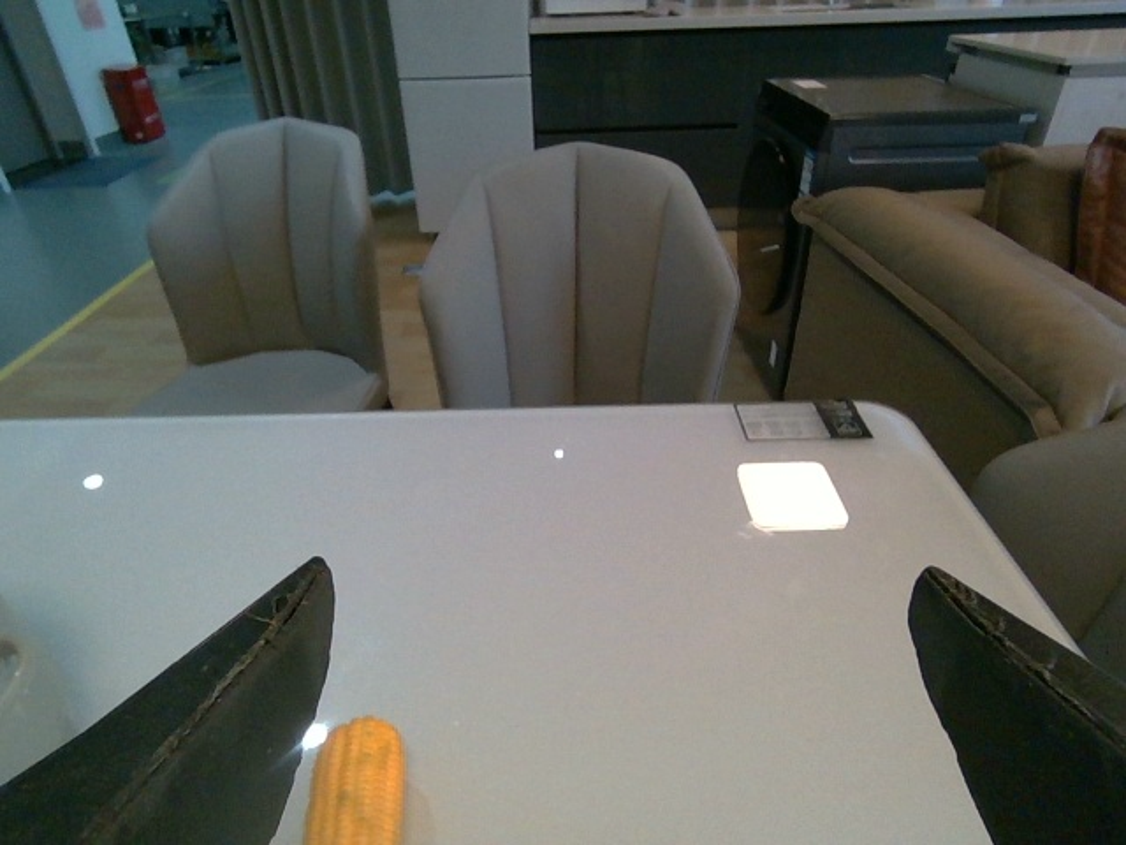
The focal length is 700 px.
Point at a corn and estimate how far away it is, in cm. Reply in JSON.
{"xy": [359, 786], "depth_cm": 35.1}
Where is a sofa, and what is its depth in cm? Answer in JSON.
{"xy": [987, 301], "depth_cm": 115.6}
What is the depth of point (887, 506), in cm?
67.6
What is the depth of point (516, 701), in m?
0.491
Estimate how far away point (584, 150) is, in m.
1.046
